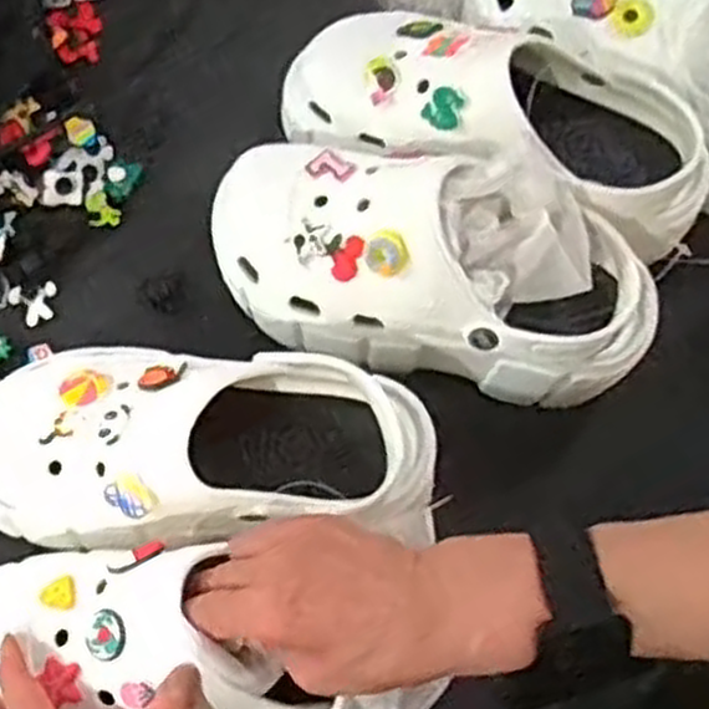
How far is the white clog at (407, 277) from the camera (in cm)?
57.6
